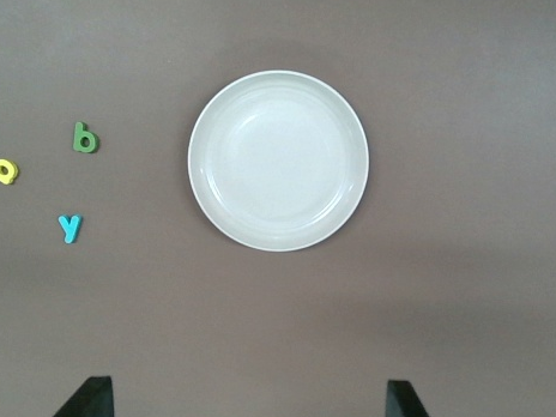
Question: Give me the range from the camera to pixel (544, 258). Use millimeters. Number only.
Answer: 555

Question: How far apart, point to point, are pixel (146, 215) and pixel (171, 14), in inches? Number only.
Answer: 8.8

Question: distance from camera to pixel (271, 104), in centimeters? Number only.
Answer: 51.8

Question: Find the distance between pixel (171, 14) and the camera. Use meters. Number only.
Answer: 0.507

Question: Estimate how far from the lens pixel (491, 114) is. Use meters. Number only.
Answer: 0.526

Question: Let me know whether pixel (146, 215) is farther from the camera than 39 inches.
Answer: No.

